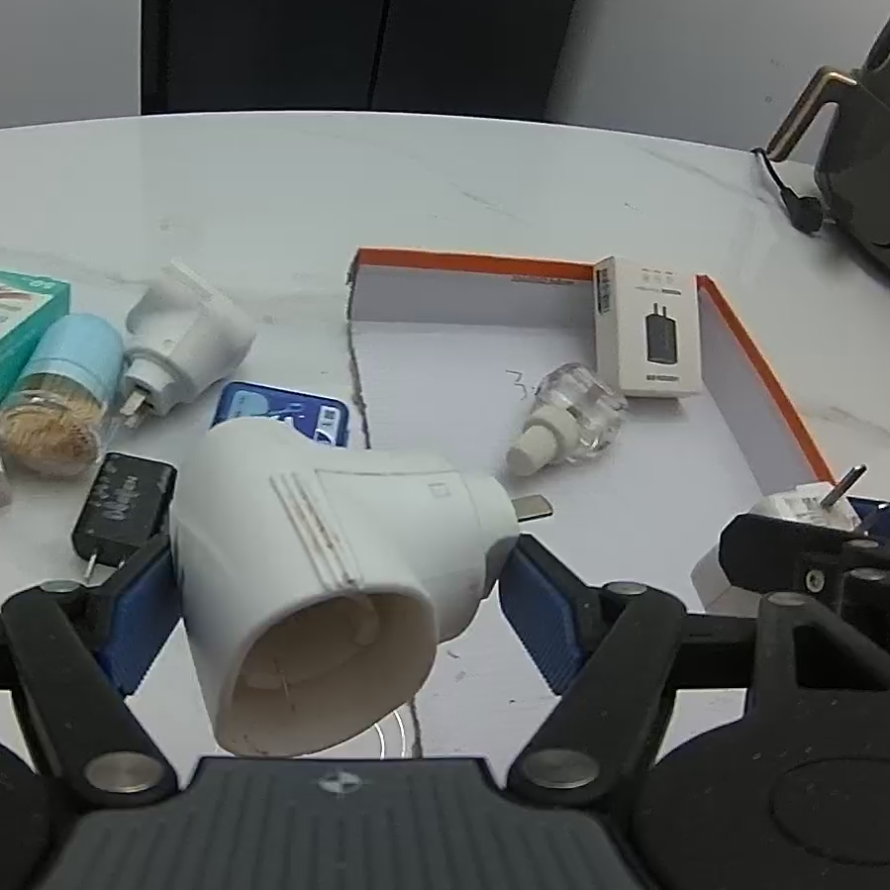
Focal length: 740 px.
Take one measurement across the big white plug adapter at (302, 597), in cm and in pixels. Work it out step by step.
True span ≈ 5.2 cm
Endpoints: (175, 568), (459, 634)
Span in pixels = sqrt((459 - 175)^2 + (634 - 568)^2) = 292 px
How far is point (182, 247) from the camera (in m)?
0.461
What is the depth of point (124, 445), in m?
0.347
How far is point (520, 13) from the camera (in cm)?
135.4
